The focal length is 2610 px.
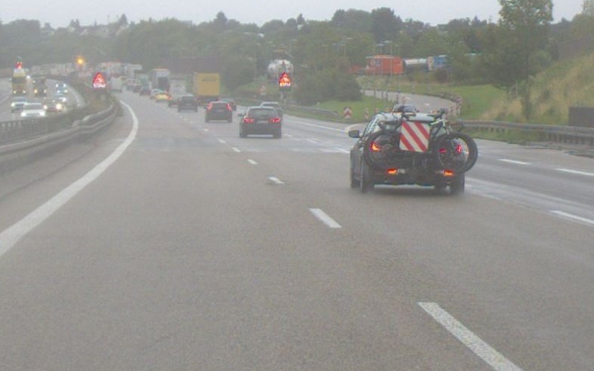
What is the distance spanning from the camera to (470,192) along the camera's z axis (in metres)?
44.0

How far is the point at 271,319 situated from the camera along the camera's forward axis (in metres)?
19.6

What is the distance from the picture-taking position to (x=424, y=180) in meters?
43.7

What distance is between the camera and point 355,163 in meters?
44.0

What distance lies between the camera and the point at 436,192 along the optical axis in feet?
144
